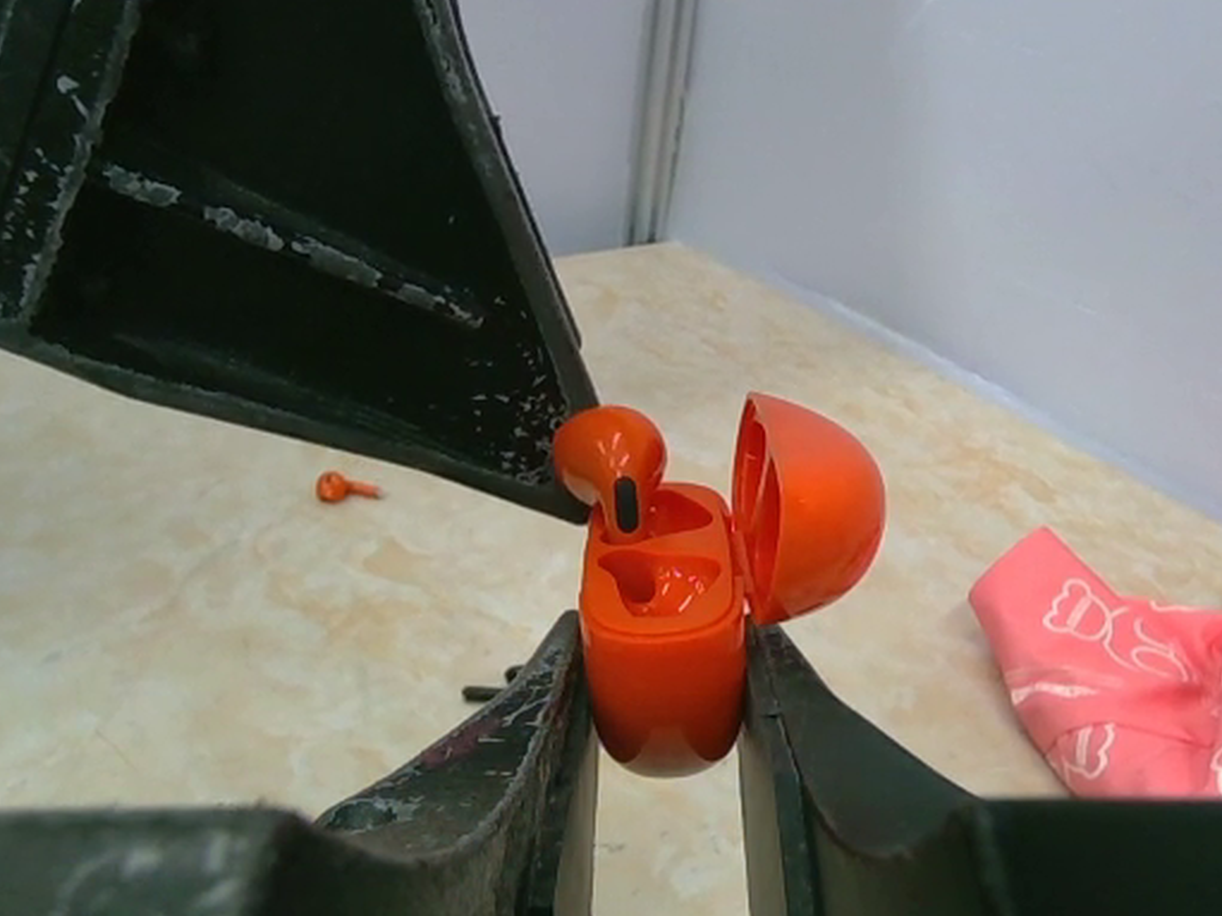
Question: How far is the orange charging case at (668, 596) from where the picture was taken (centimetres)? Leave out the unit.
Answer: 12.0

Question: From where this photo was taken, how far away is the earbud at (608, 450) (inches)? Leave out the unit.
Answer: 5.1

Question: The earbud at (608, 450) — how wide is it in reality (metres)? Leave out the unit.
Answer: 0.015

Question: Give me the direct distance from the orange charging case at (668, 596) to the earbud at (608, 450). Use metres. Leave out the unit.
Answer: 0.023

